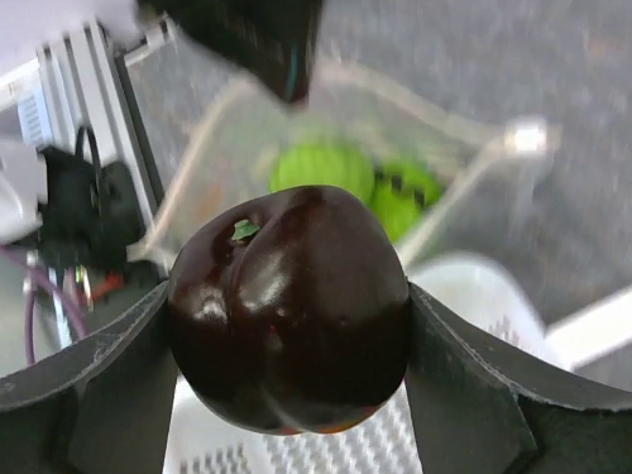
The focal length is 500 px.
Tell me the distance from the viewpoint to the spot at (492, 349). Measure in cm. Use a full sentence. In this image, the depth of the spot at (492, 349) is roughly 9.4 centimeters.
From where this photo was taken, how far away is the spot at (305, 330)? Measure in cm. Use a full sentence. The distance from the camera to the spot at (305, 330) is 10.5 centimeters.
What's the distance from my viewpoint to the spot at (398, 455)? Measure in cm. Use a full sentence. The z-distance from the camera to the spot at (398, 455) is 38.9 centimeters.
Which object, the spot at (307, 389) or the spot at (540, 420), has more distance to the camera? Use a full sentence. When the spot at (307, 389) and the spot at (540, 420) are compared by camera distance, the farther is the spot at (307, 389).
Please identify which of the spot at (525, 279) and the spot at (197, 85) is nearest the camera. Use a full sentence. Out of the spot at (525, 279) and the spot at (197, 85), closest to the camera is the spot at (525, 279).
